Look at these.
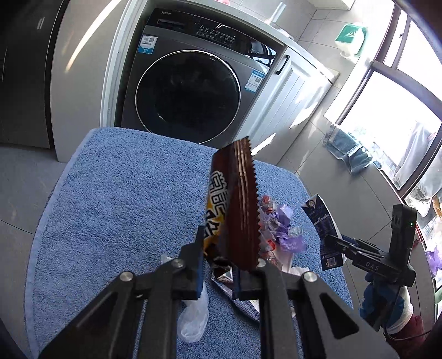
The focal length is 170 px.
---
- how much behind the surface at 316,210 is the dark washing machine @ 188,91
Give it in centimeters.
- Approximately 39.9 centimeters.
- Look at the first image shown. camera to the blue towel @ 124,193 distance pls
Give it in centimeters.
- Approximately 22.8 centimeters.
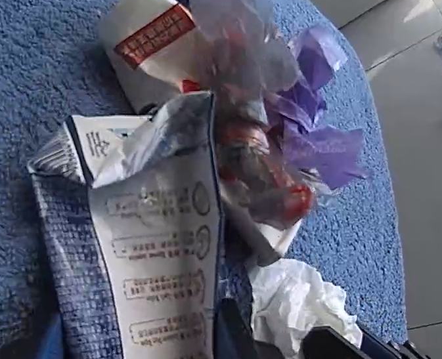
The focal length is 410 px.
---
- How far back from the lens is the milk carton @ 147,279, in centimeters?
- Approximately 11.8 centimeters.
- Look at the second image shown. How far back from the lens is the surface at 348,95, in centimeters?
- Approximately 37.2 centimeters.
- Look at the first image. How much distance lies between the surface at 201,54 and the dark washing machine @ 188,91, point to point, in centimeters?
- Approximately 17.9 centimeters.
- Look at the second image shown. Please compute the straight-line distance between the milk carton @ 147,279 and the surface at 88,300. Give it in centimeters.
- Approximately 1.9 centimeters.
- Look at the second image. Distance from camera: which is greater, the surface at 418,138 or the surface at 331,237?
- The surface at 418,138.
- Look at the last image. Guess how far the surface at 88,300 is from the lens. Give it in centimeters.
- Approximately 10.8 centimeters.
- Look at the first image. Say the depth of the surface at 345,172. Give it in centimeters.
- Approximately 68.0 centimeters.
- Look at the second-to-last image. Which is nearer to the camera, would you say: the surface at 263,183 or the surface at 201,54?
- The surface at 263,183.
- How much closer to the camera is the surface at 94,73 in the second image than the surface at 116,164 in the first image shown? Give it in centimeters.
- 9.2 centimeters.
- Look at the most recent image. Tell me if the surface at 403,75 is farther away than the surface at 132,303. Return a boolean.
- True
